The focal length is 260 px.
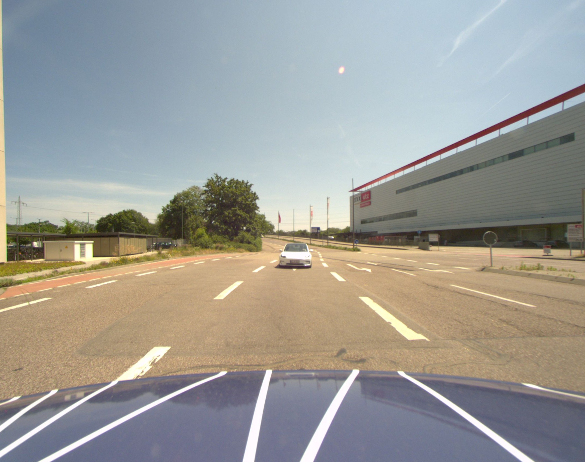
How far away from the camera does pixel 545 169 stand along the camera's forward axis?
199 ft

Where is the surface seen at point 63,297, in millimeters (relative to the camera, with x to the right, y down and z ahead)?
(-7375, 2134, 7497)

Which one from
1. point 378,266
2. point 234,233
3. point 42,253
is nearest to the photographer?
point 378,266

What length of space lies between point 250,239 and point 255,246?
1586mm

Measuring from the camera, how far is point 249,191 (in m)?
50.3

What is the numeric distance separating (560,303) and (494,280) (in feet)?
15.8

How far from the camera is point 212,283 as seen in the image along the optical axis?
9689 mm

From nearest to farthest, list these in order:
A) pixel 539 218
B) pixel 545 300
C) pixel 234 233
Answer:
pixel 545 300 → pixel 234 233 → pixel 539 218

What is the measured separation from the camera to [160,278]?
11.2 meters

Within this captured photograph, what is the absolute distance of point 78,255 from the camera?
70.7 ft

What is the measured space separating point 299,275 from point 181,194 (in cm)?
6136

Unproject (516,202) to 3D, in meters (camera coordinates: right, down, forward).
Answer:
(51.92, -6.61, 65.99)

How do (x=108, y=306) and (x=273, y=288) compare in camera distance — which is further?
(x=273, y=288)

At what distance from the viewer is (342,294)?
27.3 feet

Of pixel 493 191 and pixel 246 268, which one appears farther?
pixel 493 191

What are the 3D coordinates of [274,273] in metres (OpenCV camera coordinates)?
(-0.99, 2.14, 12.72)

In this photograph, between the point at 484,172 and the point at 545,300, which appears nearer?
the point at 545,300

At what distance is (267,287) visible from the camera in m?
9.50

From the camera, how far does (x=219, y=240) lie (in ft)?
138

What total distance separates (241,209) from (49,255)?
29851 millimetres

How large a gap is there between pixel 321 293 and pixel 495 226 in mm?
73185

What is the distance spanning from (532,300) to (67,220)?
192ft

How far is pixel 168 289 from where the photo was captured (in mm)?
8758
